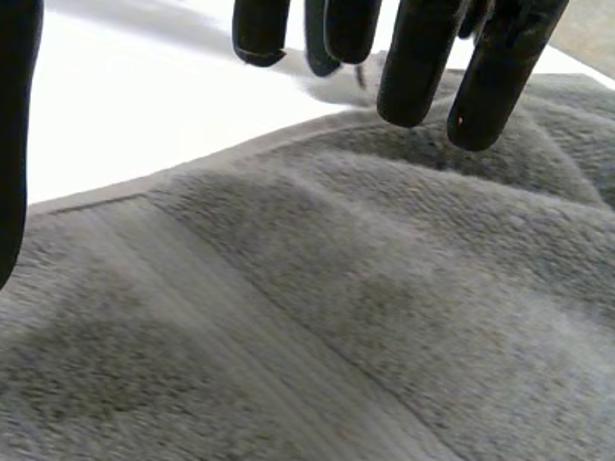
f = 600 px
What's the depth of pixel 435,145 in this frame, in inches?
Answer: about 9.5 in
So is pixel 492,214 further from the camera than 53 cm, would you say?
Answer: no
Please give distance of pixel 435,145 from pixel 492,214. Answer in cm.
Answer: about 3.7 cm
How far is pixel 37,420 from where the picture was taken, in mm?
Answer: about 116 mm
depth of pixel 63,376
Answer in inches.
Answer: about 4.9 in
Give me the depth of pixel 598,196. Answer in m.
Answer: about 0.240 m
